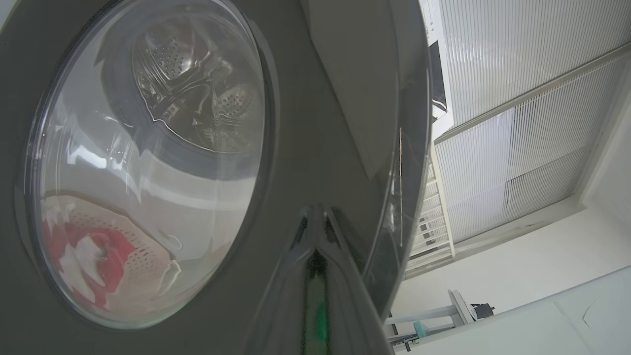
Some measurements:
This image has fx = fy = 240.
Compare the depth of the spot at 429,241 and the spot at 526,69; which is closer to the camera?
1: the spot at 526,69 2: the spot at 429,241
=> 1
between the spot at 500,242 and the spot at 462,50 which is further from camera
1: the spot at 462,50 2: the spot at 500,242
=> 2
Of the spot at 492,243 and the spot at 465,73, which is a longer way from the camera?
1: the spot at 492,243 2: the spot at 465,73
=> 1
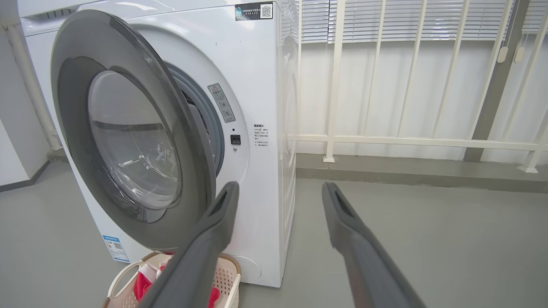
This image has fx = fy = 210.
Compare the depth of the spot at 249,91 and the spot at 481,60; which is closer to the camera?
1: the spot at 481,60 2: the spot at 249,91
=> 2
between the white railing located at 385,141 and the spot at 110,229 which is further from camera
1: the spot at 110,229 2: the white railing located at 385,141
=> 2
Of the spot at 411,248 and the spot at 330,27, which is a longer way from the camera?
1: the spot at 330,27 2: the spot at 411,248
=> 1
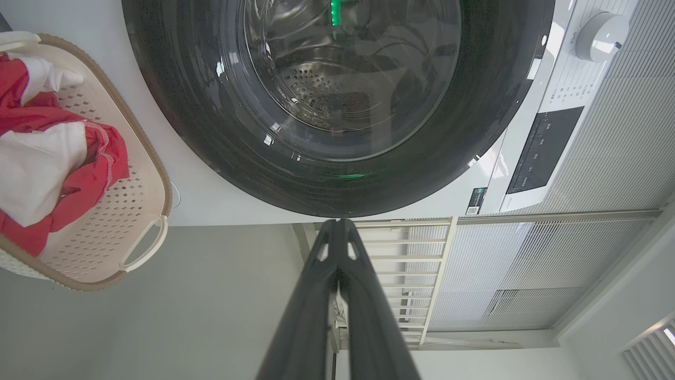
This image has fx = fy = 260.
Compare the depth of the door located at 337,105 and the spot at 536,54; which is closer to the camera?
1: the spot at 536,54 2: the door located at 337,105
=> 1
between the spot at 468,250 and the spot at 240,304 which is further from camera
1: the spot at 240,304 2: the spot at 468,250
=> 2
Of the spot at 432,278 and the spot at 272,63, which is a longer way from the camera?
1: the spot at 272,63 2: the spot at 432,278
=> 2
